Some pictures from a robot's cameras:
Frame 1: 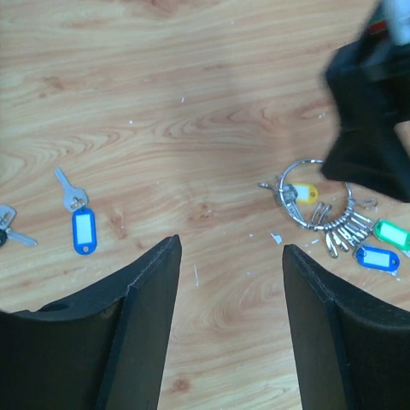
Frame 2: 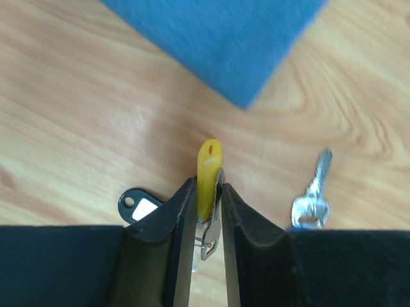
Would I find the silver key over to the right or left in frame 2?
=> right
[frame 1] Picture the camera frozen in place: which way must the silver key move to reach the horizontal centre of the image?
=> right
